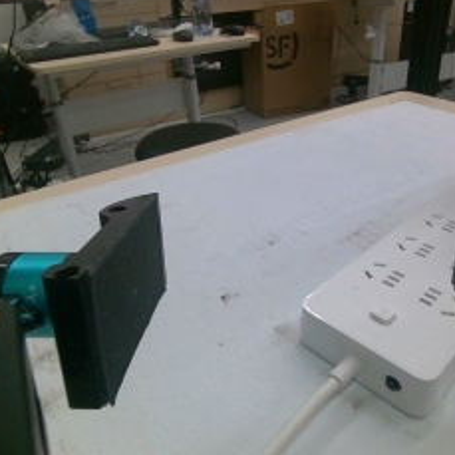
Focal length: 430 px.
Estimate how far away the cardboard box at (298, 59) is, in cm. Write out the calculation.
Real size ≈ 58.1 cm
Opposite edges: (243, 59), (330, 59)
Size in pixels = 330 − 243 = 87 px
Distance from the camera = focal length × real size / size in pixels = 430 × 58.1 / 87 = 287.2 cm
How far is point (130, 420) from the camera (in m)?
0.23
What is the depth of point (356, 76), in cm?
305.4
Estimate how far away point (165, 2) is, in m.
2.38
